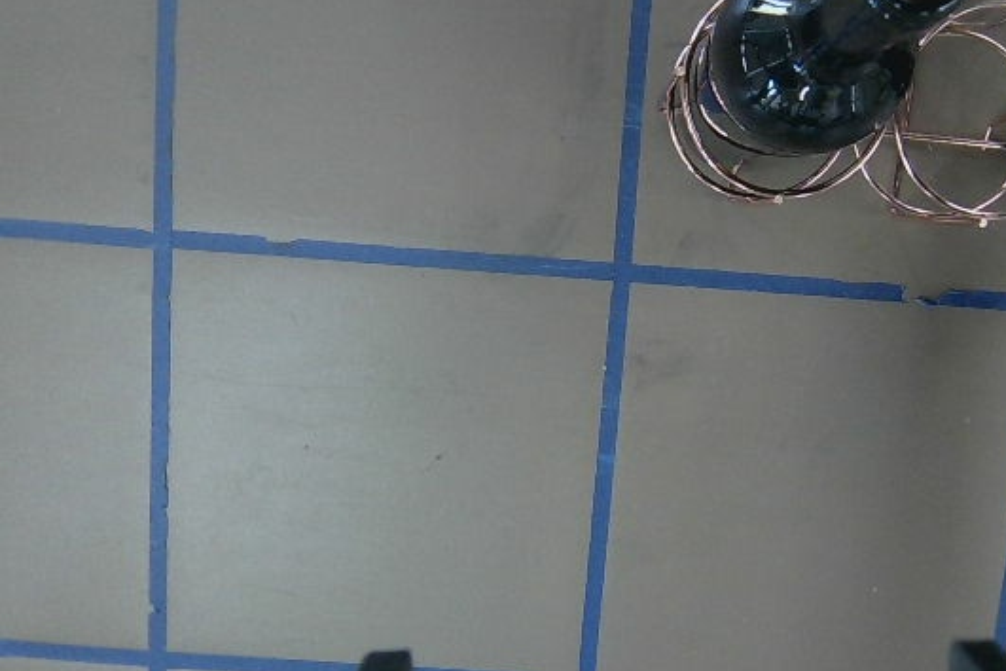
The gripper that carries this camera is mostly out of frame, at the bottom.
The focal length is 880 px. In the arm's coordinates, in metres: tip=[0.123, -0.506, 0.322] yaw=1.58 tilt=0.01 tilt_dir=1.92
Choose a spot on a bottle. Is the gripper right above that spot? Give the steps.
Bottle: pixel (819, 29)
Spot straight below the gripper: (626, 396)
Offset right in the image ≈ 0.053 m
Offset up in the image ≈ 0.142 m
Image right, in the arm's axes = (cos(yaw), sin(yaw)) = (cos(1.58), sin(1.58)) = (-0.009, 1.000)
Image up, in the arm's axes = (-sin(yaw), cos(yaw)) = (-1.000, -0.009)
Move = offset right · image right + offset up · image up = 0.053 · (-0.009, 1.000) + 0.142 · (-1.000, -0.009) = (-0.142, 0.052) m
Goal = tip + move = (0.123, -0.506) + (-0.142, 0.052) = (-0.019, -0.454) m
Distance to move = √((-0.142)² + 0.052²) = 0.151 m
Lined up (within 0.02 m)? 0.151 ≥ 0.02, so no
